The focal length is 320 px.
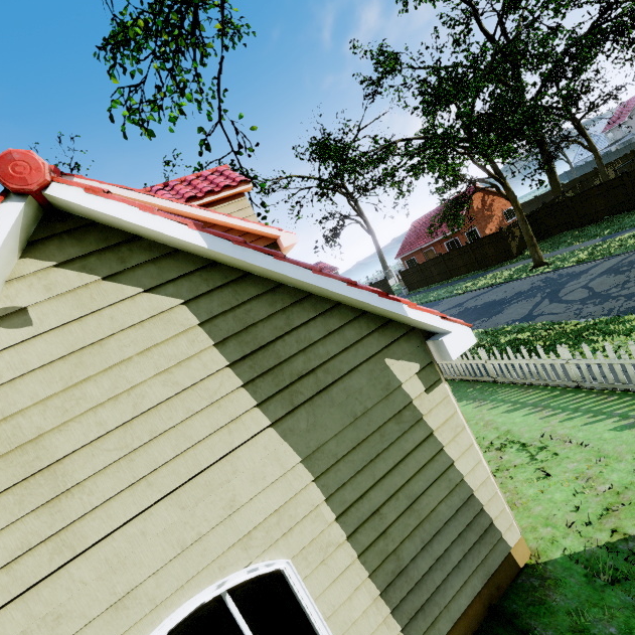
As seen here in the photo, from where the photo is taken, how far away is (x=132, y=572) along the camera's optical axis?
8.90 feet

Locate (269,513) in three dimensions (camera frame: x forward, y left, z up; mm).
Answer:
(3186, 480, -1944)

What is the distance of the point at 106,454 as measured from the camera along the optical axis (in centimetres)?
276

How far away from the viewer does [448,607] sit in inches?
151

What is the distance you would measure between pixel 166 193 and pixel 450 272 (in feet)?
86.2

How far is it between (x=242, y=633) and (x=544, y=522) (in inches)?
175

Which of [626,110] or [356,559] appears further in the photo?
[626,110]

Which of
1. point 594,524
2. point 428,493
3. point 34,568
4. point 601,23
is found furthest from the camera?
point 601,23

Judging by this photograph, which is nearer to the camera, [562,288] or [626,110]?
[562,288]

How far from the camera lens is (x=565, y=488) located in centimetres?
516

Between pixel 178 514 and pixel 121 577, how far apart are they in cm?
59

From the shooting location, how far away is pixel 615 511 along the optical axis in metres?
4.48

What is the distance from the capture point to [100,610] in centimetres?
259

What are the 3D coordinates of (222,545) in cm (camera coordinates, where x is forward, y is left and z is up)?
(300, 88, -213)

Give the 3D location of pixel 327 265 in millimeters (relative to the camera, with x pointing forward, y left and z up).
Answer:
(61869, -1905, 10055)

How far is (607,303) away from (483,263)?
53.6ft

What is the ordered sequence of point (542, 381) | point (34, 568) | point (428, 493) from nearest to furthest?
1. point (34, 568)
2. point (428, 493)
3. point (542, 381)

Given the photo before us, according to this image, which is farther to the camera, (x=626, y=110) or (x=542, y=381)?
(x=626, y=110)

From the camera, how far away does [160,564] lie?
2791 millimetres

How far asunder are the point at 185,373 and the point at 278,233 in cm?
626

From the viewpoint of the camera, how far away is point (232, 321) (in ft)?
10.9

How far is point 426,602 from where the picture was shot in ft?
12.3

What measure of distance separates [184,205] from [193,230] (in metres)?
5.63
